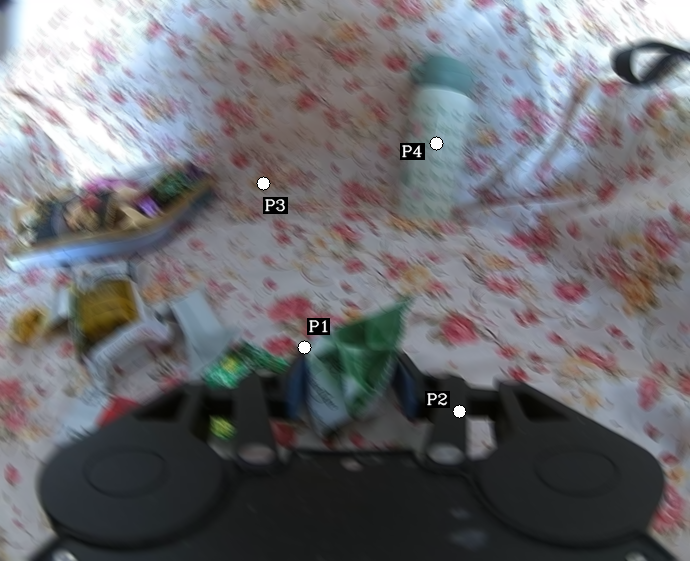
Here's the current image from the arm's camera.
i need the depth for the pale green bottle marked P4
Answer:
29.6 cm.
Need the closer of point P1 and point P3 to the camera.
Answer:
Point P1, by the look of it.
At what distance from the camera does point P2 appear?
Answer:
Depth: 7.1 cm.
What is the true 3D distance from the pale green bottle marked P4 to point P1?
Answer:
It comes to 24.0 cm.
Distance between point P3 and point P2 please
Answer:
40.2 cm
